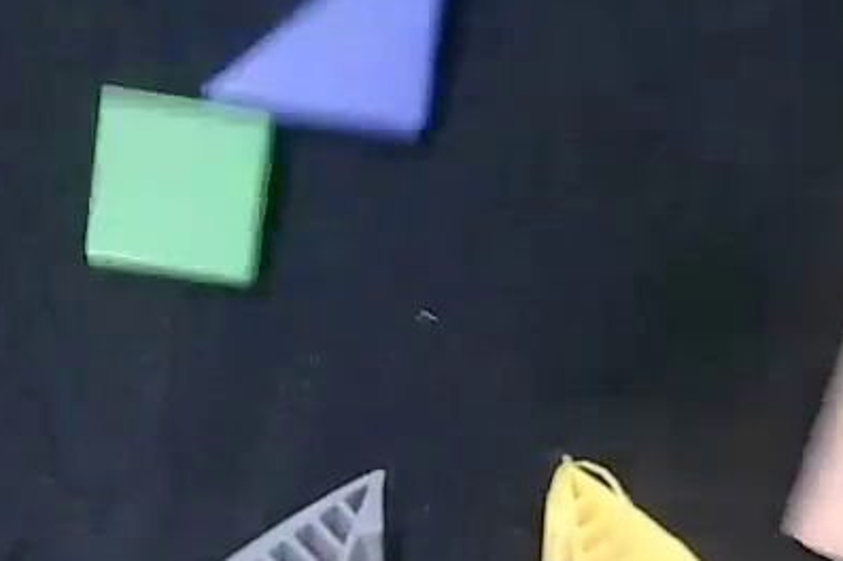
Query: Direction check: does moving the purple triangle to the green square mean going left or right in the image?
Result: left
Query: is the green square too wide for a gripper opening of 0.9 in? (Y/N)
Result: Y.
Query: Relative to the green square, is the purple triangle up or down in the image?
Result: up
